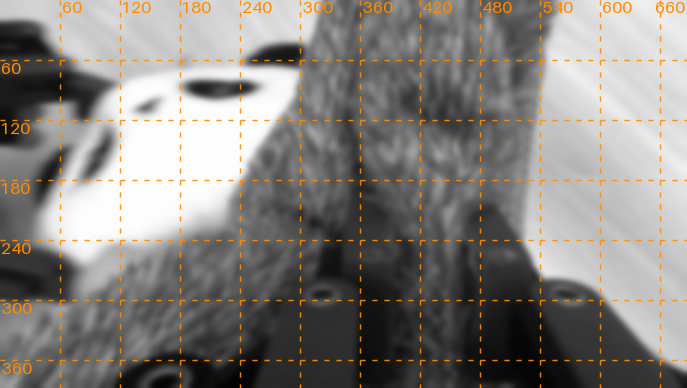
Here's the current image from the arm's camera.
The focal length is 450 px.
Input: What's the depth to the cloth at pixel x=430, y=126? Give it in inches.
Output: 3.3
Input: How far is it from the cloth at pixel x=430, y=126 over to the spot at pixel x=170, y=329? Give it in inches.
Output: 2.4
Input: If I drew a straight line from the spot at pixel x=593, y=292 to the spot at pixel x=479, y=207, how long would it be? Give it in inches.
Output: 1.0
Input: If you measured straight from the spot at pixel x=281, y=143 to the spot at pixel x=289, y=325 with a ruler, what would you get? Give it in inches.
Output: 1.9
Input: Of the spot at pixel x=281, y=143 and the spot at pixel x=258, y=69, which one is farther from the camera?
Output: spot at pixel x=258, y=69
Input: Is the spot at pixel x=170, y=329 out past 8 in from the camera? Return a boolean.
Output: false
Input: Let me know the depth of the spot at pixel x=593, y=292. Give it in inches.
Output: 2.7
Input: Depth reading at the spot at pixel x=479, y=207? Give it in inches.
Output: 3.4
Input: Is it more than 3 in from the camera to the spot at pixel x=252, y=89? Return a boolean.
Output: true
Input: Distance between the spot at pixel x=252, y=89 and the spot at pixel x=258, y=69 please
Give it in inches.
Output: 0.8
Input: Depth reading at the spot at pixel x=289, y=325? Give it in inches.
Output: 2.5
